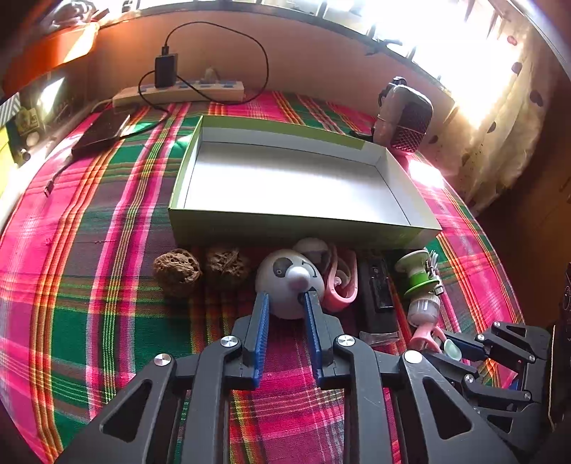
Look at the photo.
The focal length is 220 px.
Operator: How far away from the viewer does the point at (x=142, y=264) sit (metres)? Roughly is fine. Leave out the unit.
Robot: 0.13
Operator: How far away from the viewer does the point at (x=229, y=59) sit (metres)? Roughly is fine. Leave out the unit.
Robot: 0.35
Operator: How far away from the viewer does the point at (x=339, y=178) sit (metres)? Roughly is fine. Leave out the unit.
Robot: 0.24
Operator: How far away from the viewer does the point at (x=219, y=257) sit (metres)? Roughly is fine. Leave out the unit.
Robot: 0.12
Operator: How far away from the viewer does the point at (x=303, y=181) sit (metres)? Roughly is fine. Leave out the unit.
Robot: 0.22
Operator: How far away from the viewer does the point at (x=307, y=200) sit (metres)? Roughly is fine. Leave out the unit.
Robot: 0.20
